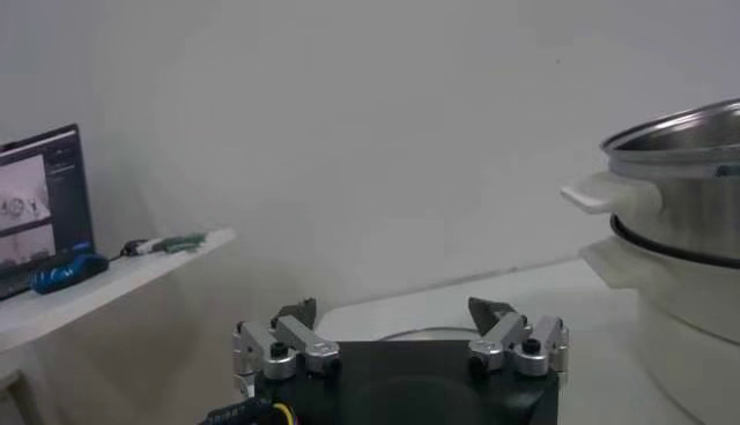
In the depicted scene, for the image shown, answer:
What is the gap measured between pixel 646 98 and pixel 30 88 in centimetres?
110.6

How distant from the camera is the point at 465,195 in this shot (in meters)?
0.655

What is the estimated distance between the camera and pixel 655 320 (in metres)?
0.304

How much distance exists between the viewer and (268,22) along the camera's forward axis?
2.109 ft

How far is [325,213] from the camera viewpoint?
2.299 feet

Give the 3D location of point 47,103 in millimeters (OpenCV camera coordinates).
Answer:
(-639, -221, 738)

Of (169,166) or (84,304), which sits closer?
(84,304)

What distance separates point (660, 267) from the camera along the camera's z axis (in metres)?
0.264

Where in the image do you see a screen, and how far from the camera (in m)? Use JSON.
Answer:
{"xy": [41, 189], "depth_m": 0.659}

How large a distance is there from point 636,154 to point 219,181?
0.661m

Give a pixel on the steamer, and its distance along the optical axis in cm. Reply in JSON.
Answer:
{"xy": [682, 196], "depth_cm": 23.7}

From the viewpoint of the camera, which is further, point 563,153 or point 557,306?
point 563,153

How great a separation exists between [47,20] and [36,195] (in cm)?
33.3

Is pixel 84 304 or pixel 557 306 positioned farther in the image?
pixel 557 306

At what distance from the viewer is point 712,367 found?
0.852ft

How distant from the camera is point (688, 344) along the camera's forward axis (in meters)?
0.271

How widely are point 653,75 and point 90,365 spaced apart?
1.251m

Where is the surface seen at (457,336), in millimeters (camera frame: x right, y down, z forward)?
(113, 163, 513)

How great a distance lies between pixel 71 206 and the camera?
651mm
